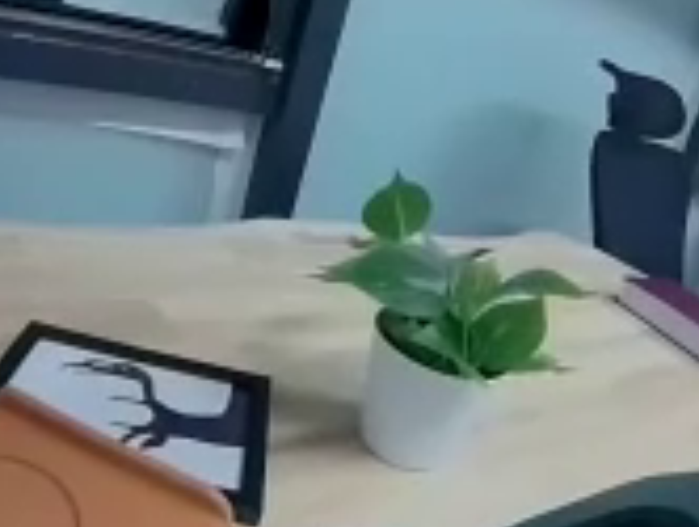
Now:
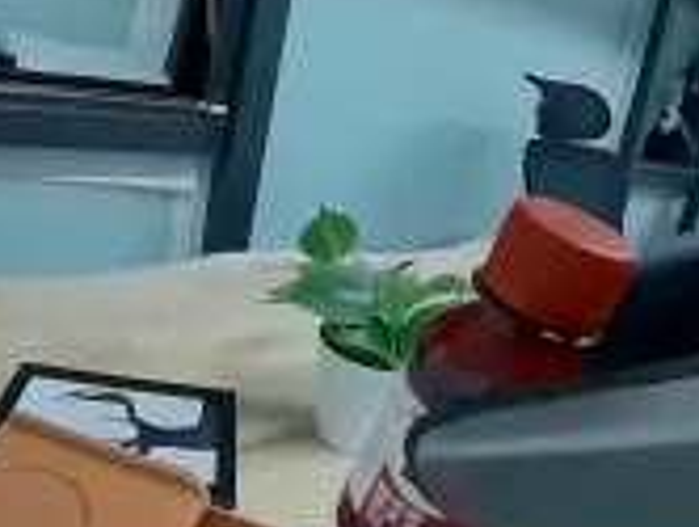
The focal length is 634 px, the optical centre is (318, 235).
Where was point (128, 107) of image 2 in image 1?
[178, 54]
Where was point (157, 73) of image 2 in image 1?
[213, 22]
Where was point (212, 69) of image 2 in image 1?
[271, 23]
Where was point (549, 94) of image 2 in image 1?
[624, 85]
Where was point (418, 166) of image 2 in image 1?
[476, 149]
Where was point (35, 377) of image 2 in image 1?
[43, 340]
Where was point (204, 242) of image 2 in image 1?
[245, 206]
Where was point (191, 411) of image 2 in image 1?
[218, 396]
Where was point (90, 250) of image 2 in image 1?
[125, 203]
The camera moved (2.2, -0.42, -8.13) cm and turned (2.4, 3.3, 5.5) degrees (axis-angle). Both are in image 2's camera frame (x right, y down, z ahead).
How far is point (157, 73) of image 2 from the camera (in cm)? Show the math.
Match in image 1: (213, 22)
Lens distortion: too large to triangulate
Depth by eye ≈ 134.0 cm
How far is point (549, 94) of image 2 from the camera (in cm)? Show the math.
Match in image 1: (624, 85)
Lens distortion: too large to triangulate
Depth by eye ≈ 154.0 cm
